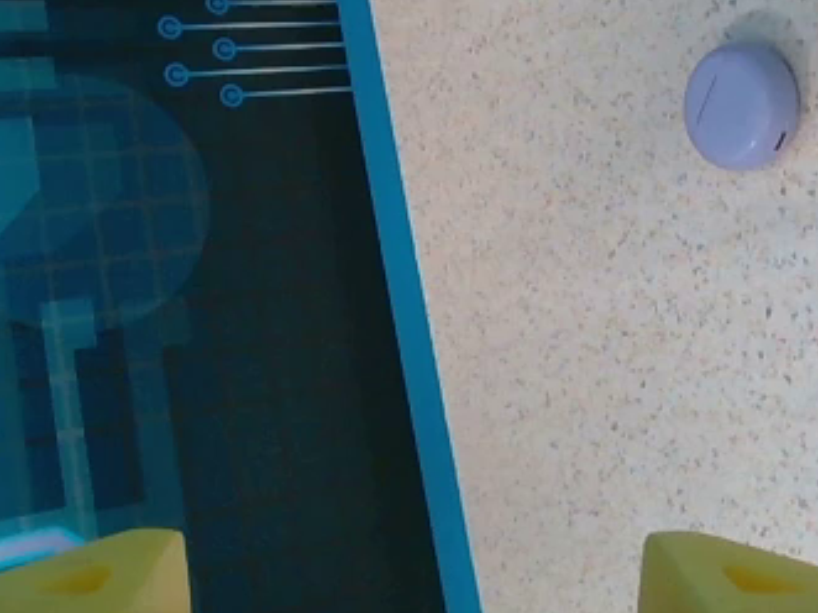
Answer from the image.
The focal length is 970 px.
How far must you still advance to be level with the lilac round case at pixel x=740, y=102? Answer in m. No need to be exact.
Around 0.28 meters to go.

How far is the lilac round case at pixel x=740, y=102 displaced sideways from the gripper fingers? Answer in m. No need to be exact.
For the lilac round case at pixel x=740, y=102: 0.12 meters right.

